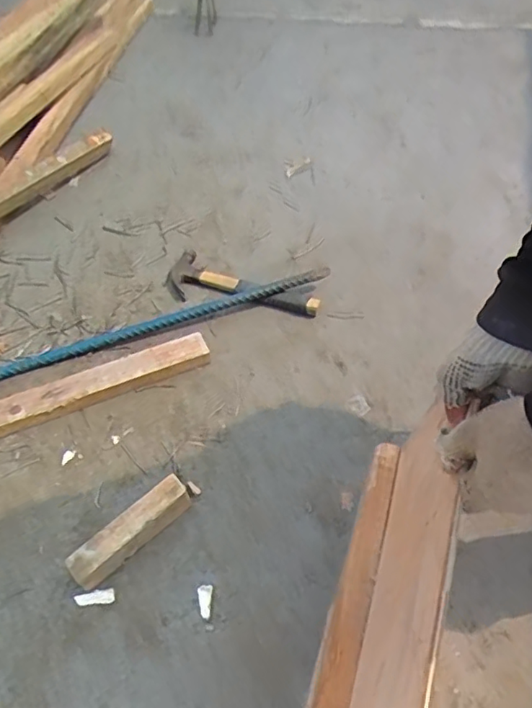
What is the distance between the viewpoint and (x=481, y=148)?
1.536m

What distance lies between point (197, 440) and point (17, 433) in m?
0.324

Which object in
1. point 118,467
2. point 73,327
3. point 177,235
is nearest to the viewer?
point 118,467

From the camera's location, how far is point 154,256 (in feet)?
4.173

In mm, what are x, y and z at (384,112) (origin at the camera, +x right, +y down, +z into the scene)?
(360, -733, 1716)

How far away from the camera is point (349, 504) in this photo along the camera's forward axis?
973mm

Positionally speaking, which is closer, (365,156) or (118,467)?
(118,467)

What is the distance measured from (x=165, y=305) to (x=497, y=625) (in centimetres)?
84.5

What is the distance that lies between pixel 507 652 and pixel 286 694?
334mm

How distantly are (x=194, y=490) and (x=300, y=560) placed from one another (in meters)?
0.218

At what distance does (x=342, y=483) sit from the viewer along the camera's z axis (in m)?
1.003

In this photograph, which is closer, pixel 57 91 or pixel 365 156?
pixel 57 91

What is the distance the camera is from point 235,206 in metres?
1.381

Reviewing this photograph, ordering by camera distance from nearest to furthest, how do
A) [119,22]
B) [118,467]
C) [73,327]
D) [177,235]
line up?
1. [118,467]
2. [73,327]
3. [177,235]
4. [119,22]

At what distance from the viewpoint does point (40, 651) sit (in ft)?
2.807

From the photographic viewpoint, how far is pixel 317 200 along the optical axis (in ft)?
4.720

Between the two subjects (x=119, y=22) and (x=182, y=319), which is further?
(x=119, y=22)

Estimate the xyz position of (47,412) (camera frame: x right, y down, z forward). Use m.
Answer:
(-0.398, 0.107, 1.035)

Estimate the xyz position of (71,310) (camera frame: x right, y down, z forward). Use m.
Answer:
(-0.404, -0.090, 1.177)

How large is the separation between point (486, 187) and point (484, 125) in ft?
0.931

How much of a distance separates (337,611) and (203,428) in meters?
0.422

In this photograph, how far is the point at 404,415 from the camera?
1074mm

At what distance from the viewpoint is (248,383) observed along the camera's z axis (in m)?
1.108
